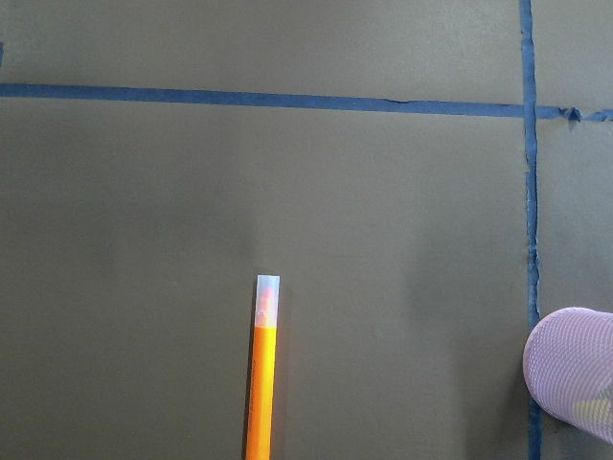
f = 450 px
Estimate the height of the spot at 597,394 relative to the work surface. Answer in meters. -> Its height is 0.076m.
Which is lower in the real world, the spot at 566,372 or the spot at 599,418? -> The spot at 566,372 is lower.
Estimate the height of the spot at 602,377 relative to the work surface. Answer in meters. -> It's 0.080m up.
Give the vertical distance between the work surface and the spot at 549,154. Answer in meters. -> Its height is 0.000m.
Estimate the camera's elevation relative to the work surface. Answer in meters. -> It's 0.322m up.
